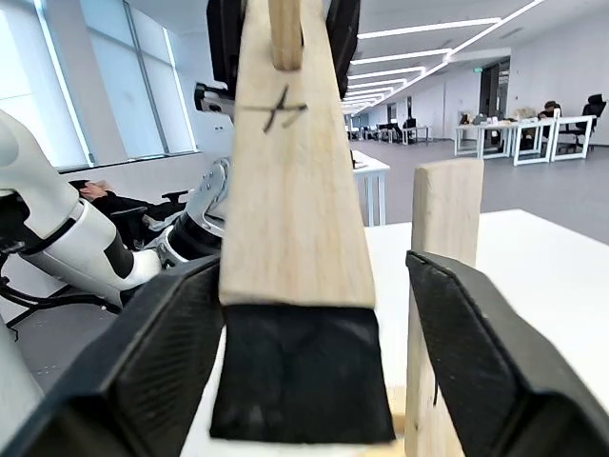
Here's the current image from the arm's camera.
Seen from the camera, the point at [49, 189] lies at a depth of 25.1 centimeters.
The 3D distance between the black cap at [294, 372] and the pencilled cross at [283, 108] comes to 9.0 centimeters.
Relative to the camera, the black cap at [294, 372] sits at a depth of 7.7 centimeters.
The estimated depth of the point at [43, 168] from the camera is 24.6 centimeters.
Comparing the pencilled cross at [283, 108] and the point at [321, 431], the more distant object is the pencilled cross at [283, 108].
